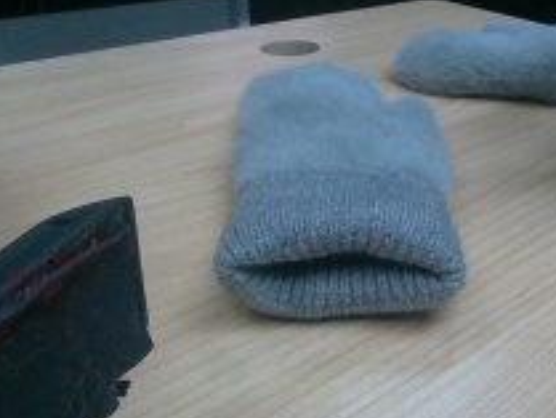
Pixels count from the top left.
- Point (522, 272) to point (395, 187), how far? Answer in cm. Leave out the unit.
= 6.3
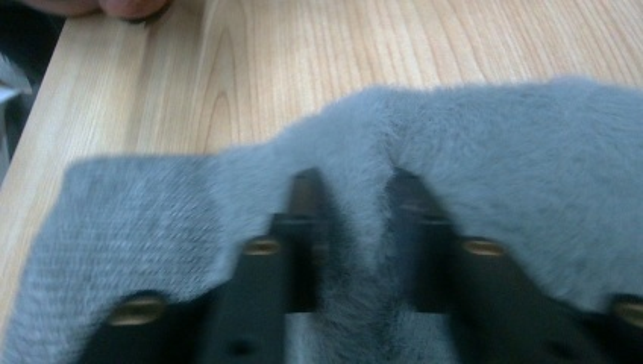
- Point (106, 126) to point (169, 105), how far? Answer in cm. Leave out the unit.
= 3.7
